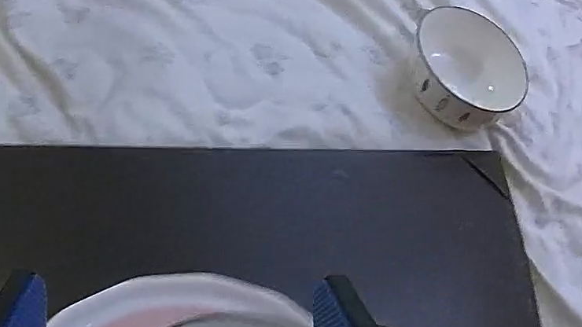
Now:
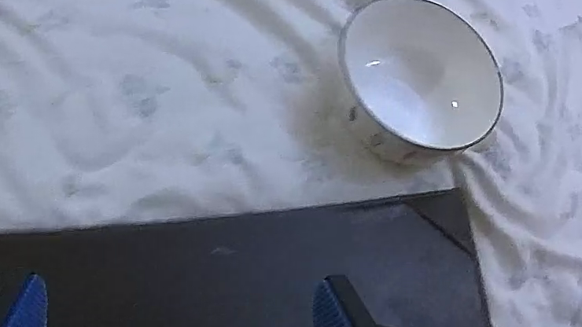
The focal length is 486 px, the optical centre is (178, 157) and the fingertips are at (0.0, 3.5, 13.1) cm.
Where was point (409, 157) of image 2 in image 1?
[462, 121]
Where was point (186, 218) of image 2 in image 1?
[312, 148]
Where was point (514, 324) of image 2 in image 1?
[543, 253]
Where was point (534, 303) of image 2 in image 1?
[556, 239]
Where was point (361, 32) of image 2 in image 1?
[427, 31]
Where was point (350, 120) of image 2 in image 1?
[422, 91]
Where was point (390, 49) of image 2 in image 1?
[445, 48]
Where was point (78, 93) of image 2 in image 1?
[221, 52]
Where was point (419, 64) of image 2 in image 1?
[466, 60]
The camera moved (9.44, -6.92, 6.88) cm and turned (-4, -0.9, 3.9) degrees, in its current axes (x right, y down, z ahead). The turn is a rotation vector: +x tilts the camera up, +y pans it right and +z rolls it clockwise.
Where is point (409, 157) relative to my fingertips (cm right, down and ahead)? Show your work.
Match in image 1: (462, 121)
Lens distortion: too large to triangulate
Depth ≈ 26.5 cm
Right of the camera ≈ 13.7 cm
Down from the camera ≈ 0.0 cm
Offset = (right, down, depth) - fingertips = (13.7, 0.0, 26.5) - (0.0, 3.5, 13.1) = (13.7, -3.5, 13.4) cm
Between the fingers? no
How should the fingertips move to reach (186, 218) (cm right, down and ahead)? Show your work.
Match in image 1: (312, 148)
Lens distortion: small
Corrected for the turn = (312, 148) rotated by (4, 0.9, -3.9) degrees = (319, 104)
Shift in x = 319 - 186 = 133 px
Pixels from centre = 319 - 178 = 141 px
Depth = (focal length · move right - pixels from centre · move ahead) / shift = (486 · 9.44 - 141 · 6.88) / 133 = (4587.84 - 970.08) / 133 = 3617.76 / 133 = 27.2 cm
Right of the camera = (x - centre x) · depth / focal length = (186 - 178) · 27.2 / 486 = 0.4 cm
Down from the camera = (y - centre y) · depth / focal length = (218 - 157) · 27.2 / 486 = 3.4 cm
Offset = (right, down, depth) - fingertips = (0.4, 3.4, 27.2) - (0.0, 3.5, 13.1) = (0.4, -0.1, 14.1) cm
Between the fingers? no
